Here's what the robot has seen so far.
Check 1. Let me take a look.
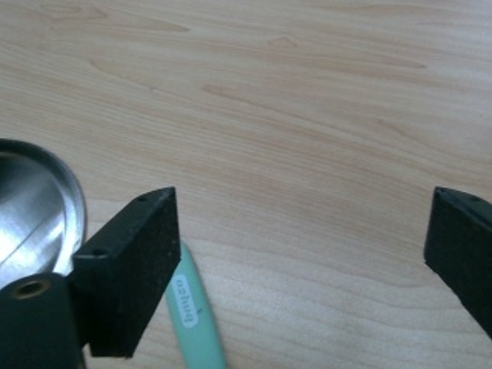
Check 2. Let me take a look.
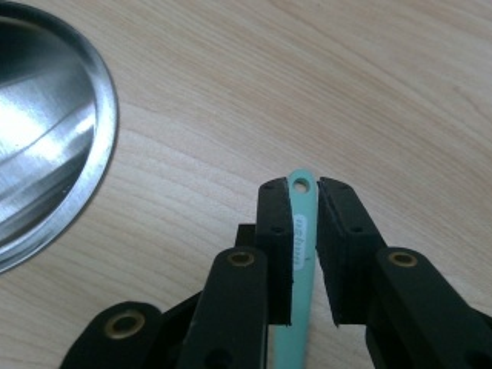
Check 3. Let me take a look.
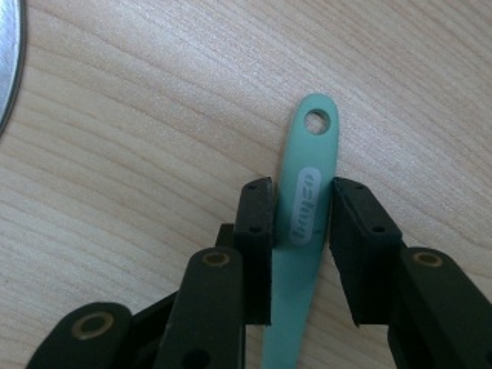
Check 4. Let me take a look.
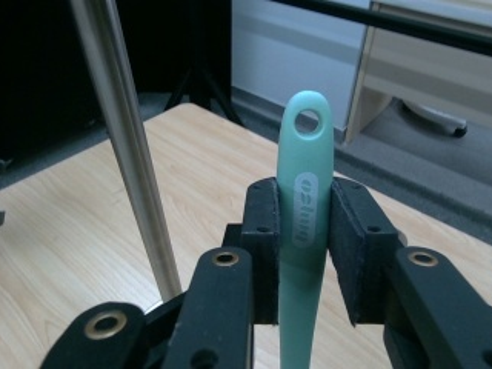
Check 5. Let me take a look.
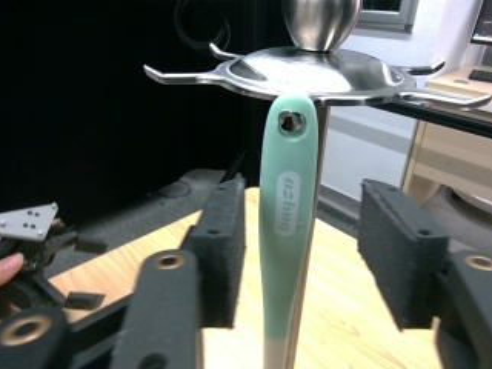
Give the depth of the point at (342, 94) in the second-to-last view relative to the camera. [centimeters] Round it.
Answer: 151
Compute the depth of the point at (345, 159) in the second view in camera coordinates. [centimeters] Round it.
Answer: 16
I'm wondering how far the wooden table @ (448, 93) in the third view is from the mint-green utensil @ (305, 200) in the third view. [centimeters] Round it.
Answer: 6
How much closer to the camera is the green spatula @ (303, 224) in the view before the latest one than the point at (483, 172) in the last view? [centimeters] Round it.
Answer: 113
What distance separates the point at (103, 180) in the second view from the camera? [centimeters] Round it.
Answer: 16
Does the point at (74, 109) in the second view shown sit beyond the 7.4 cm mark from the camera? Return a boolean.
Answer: True
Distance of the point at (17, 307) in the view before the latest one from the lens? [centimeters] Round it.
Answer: 43
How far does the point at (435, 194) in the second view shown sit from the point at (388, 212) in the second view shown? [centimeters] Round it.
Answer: 3
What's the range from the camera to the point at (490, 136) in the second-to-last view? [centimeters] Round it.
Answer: 170
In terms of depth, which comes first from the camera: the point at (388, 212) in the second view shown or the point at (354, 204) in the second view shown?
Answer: point at (354, 204) in the second view shown
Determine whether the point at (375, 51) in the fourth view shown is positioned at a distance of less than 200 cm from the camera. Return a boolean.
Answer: True
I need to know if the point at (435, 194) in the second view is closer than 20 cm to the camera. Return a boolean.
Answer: True
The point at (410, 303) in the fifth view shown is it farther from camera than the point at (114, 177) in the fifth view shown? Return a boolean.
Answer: False
